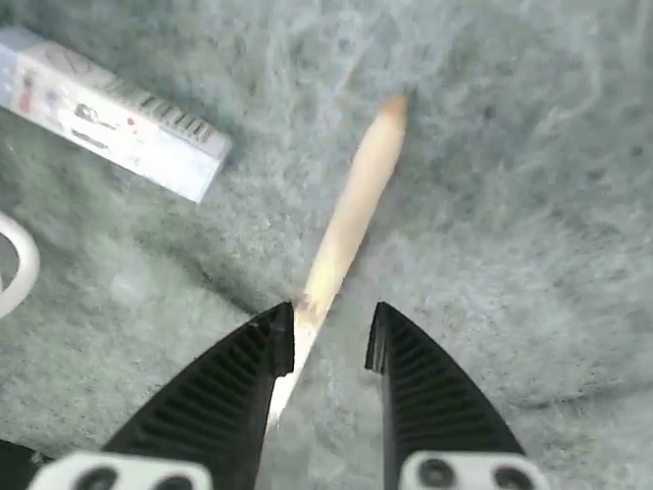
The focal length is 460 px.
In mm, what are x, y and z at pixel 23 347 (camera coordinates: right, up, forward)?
(-131, -43, 193)

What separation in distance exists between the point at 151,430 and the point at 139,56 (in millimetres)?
92

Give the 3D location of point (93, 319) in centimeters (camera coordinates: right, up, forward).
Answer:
(-9.4, -2.8, 17.9)

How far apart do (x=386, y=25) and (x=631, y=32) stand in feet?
0.190

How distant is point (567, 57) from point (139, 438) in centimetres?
12.6

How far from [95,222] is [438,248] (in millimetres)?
113

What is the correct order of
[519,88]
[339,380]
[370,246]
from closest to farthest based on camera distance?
[519,88] → [370,246] → [339,380]

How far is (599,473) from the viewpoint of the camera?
0.215 metres

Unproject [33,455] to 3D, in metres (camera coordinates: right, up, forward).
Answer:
(-0.161, -0.112, 0.244)

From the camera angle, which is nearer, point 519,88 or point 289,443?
point 519,88

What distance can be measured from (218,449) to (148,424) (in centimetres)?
1.4

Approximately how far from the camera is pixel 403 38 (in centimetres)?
11.3

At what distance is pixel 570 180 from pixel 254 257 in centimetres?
10.0

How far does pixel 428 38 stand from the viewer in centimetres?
11.3

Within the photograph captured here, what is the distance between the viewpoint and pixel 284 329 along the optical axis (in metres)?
0.122

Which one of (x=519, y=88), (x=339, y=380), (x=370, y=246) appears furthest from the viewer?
(x=339, y=380)

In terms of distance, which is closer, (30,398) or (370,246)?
(370,246)

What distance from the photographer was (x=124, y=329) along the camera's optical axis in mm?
181

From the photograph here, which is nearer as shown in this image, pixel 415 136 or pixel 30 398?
pixel 415 136

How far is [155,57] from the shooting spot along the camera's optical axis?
0.393 ft

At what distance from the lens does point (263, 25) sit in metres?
0.113

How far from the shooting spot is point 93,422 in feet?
0.730

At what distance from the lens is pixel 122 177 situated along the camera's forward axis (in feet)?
0.464
